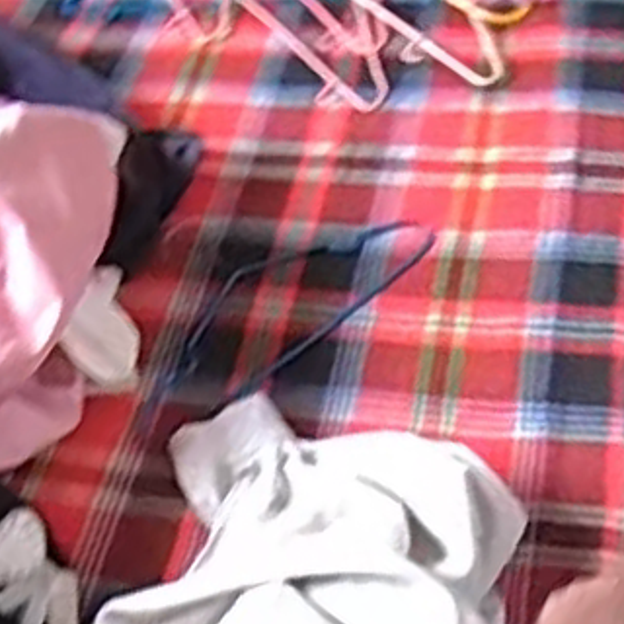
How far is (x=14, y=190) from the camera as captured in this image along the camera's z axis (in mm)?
847

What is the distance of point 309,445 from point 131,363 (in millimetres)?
158

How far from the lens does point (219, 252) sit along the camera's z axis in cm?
99.5

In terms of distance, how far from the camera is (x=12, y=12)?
1.230m

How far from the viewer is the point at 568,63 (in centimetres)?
106.9

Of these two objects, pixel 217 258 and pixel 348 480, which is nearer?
pixel 348 480

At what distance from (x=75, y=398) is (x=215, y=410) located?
102mm

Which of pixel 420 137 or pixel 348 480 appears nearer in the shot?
pixel 348 480

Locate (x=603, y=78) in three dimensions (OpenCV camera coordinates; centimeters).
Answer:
(25.7, -20.5, 105.3)

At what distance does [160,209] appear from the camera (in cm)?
100.5

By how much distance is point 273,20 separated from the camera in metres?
1.164

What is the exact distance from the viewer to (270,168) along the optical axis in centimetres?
105.0

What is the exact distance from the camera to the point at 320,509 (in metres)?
0.817

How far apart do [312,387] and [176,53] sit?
40.3 cm

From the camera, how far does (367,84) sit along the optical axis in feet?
3.603

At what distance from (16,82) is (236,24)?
0.232 metres

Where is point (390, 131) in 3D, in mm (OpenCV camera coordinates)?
(70, -159, 1062)

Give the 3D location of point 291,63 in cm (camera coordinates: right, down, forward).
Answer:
(-1.9, -23.4, 112.2)

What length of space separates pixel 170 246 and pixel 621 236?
36.1cm

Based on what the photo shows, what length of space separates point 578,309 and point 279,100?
1.140 ft
